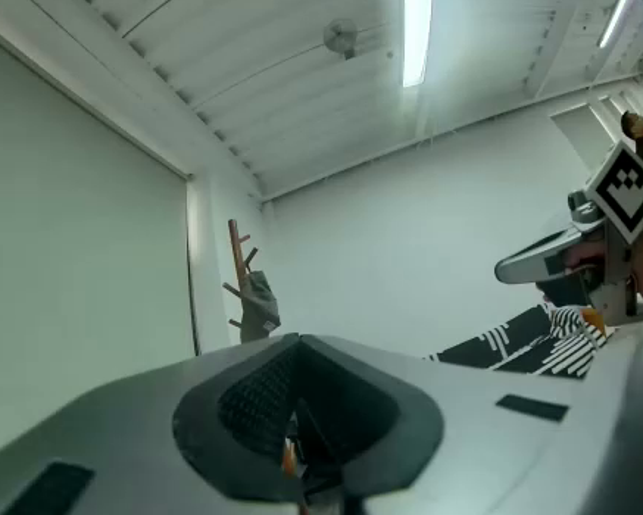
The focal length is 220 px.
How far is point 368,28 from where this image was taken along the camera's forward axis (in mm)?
1146

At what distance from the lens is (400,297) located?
7.380 feet

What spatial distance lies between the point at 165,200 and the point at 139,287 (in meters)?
0.710

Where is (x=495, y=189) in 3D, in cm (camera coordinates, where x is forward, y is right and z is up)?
(219.3, 204.6, 71.9)

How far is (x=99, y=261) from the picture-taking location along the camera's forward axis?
0.805 m

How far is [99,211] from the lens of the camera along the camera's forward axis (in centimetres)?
83.6

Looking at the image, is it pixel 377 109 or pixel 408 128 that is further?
pixel 408 128

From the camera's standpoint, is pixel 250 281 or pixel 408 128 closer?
pixel 250 281

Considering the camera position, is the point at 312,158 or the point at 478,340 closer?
the point at 478,340

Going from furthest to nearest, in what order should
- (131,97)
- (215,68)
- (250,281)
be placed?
1. (215,68)
2. (131,97)
3. (250,281)

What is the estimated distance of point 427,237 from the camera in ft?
7.524

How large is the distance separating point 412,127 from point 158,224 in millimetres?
2842

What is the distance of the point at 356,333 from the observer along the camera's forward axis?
227.3 cm

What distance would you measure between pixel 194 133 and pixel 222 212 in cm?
70.6

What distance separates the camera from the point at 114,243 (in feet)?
2.982

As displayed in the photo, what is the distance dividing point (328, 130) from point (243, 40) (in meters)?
1.268

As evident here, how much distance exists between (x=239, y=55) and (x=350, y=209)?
1908mm

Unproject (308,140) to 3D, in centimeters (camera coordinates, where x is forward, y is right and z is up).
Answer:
(219.2, -12.8, 126.8)

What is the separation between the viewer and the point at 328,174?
2524 mm

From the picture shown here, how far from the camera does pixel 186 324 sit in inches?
51.24

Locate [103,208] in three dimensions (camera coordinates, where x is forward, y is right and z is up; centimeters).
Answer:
(86.3, -118.3, 22.6)

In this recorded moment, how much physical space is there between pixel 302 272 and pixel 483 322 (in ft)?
6.463

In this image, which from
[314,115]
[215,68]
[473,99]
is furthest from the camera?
[473,99]
